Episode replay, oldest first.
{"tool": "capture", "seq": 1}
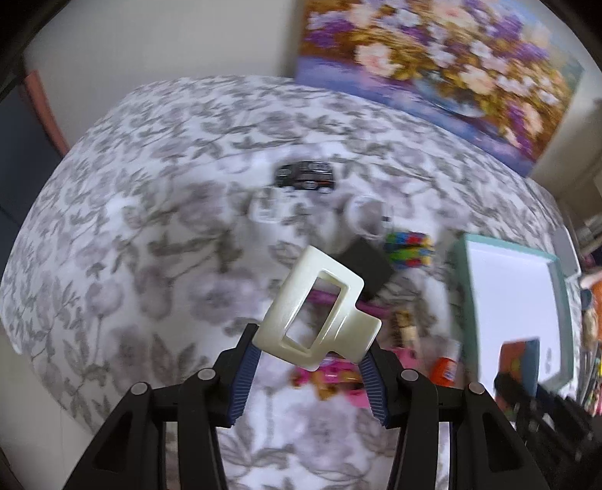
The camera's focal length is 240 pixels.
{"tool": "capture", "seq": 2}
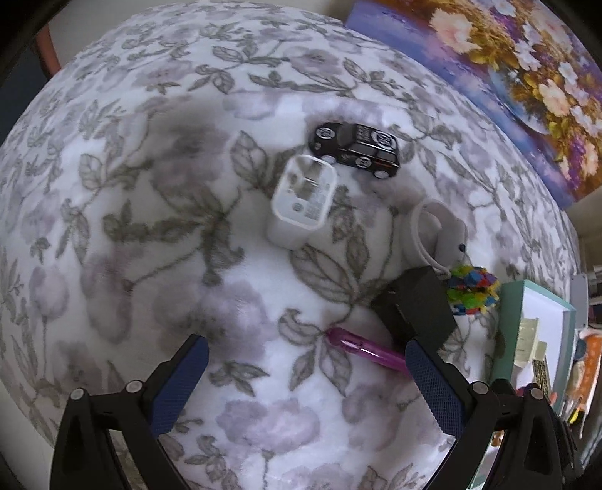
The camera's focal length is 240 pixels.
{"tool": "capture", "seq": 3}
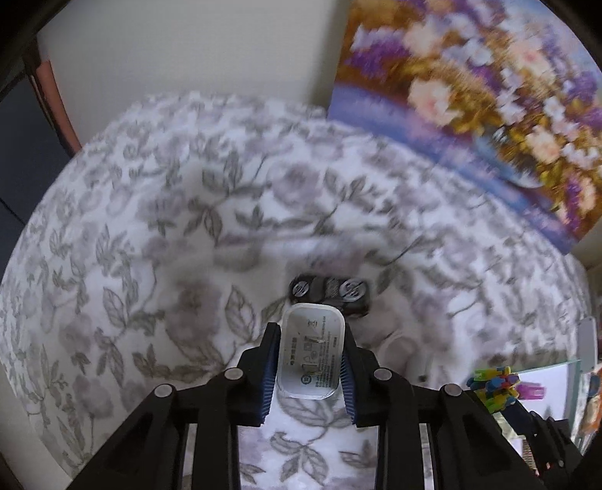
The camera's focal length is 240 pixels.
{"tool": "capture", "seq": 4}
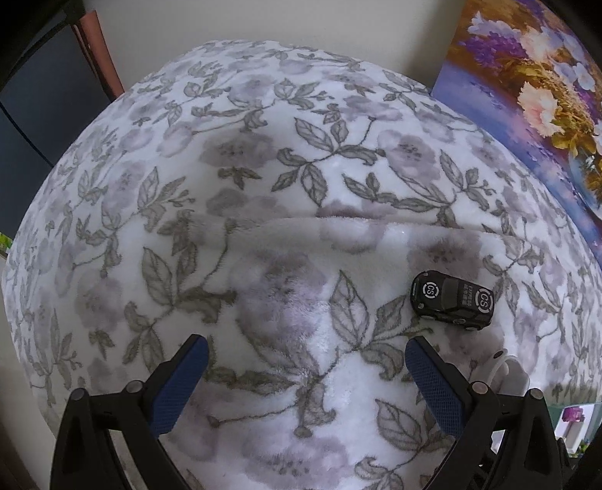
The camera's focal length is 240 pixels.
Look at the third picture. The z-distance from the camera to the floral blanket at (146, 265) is 20.6 centimetres.
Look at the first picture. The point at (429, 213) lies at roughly 27.3 centimetres from the camera.
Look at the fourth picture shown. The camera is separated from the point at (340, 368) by 13.4 centimetres.
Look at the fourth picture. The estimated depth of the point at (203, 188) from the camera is 18.8 centimetres.
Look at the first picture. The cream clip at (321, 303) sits 21.4 centimetres from the camera.
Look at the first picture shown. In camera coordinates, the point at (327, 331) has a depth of 9.8 centimetres.
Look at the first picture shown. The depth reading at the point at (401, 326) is 18.9 centimetres.
